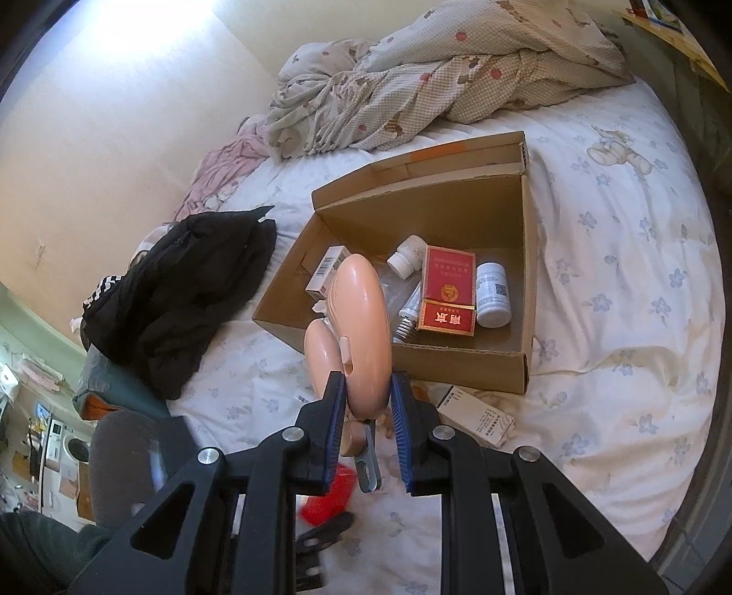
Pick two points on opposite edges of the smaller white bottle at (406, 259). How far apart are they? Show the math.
Physical size ≈ 5.3 cm
Edges: (394, 272), (425, 242)
Size in the image = sqrt((425 - 394)^2 + (272 - 242)^2) = 43 px
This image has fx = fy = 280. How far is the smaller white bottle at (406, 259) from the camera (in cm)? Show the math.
Depth = focal length * physical size / size in the image = 280 * 5.3 / 43 = 34.5 cm
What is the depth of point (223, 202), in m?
1.218
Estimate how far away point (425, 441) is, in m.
0.075
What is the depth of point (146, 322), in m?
0.504
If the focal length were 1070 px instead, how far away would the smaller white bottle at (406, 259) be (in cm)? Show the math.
Depth = focal length * physical size / size in the image = 1070 * 5.3 / 43 = 131.9 cm
